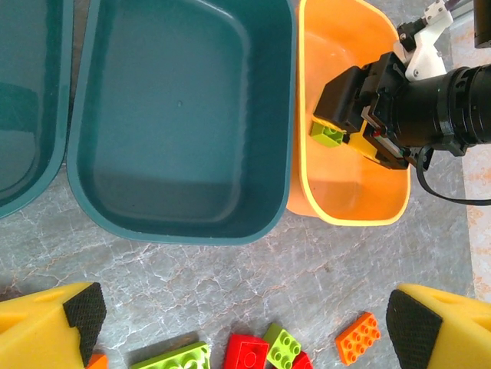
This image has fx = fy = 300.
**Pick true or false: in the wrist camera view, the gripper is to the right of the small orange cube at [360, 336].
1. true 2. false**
2

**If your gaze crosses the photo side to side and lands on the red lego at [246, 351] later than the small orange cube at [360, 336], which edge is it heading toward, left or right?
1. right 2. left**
2

